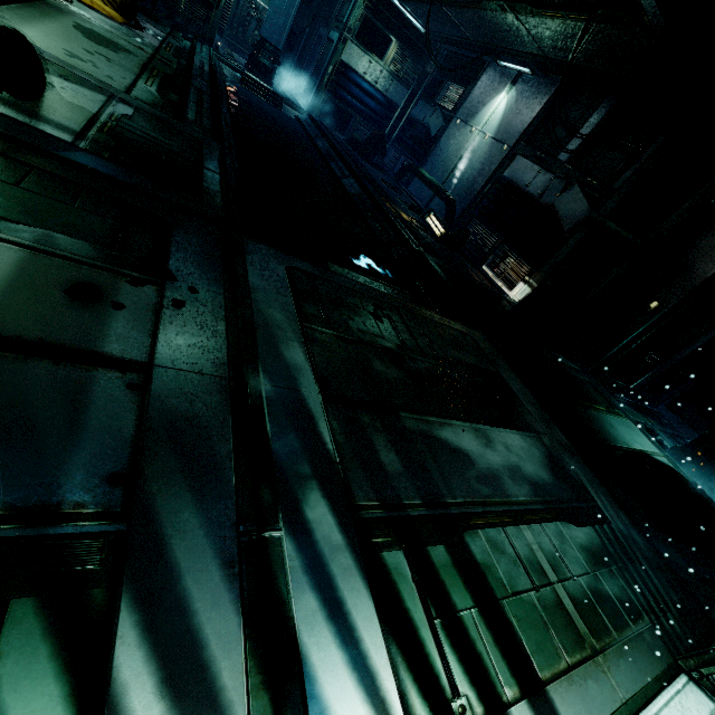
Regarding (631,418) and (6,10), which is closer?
(6,10)

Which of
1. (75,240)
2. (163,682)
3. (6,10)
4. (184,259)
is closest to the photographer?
(163,682)

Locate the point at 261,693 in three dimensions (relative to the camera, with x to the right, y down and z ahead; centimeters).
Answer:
(-29, 100, 107)

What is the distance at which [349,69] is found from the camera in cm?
1327

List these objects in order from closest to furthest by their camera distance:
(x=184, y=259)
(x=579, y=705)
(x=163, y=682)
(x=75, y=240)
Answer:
(x=163, y=682), (x=579, y=705), (x=75, y=240), (x=184, y=259)

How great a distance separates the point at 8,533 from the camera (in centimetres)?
101

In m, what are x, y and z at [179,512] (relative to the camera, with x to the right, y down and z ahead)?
(-0.65, 0.56, 1.29)

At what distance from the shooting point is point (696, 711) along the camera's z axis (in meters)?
2.01

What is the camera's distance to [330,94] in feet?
45.0

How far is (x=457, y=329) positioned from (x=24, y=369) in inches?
162

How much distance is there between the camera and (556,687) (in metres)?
1.63

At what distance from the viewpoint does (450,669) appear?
142 cm

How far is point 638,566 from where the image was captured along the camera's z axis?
2.79 m

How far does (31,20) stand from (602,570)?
822cm

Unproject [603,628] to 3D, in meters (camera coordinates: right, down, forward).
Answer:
(1.43, 1.58, 2.08)

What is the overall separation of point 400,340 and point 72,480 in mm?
2641

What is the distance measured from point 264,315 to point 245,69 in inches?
593

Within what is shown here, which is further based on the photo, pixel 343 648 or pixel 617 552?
pixel 617 552

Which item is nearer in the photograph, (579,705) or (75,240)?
(579,705)

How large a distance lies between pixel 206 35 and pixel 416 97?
7541 millimetres

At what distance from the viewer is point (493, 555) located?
2.01 metres

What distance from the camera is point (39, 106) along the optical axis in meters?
2.79

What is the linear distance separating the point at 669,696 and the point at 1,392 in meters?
3.53
